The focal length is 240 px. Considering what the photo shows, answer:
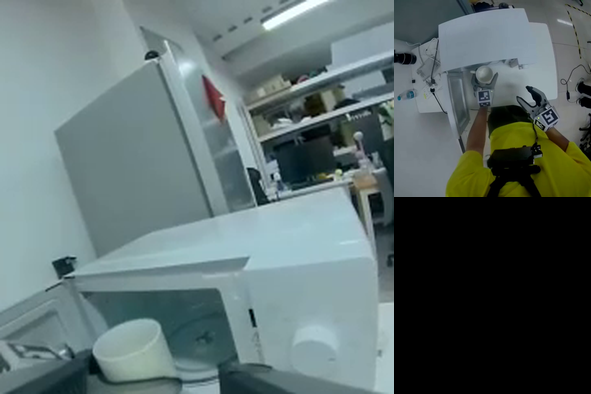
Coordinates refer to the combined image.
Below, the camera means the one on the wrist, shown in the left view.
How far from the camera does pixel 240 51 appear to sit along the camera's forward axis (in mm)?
3505

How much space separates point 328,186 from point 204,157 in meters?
2.23

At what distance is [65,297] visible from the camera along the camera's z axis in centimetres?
34.8

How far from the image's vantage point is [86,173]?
0.84 meters

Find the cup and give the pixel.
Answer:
(131,349)

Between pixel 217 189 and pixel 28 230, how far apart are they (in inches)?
27.26

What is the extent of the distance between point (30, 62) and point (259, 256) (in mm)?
1331

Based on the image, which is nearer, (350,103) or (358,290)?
(358,290)

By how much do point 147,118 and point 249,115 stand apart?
8.675 feet

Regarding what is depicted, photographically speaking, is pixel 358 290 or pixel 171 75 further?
pixel 171 75

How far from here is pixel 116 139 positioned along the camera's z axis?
0.77 metres

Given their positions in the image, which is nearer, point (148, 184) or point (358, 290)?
point (358, 290)

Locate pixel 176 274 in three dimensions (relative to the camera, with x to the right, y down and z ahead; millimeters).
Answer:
(-21, 86, 267)

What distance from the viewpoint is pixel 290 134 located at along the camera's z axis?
3.22 m

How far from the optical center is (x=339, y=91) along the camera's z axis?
2.88 meters

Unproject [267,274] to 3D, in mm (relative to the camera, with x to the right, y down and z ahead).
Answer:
(56, 58, 185)

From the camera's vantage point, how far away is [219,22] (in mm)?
2900

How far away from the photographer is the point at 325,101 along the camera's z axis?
2.95 meters
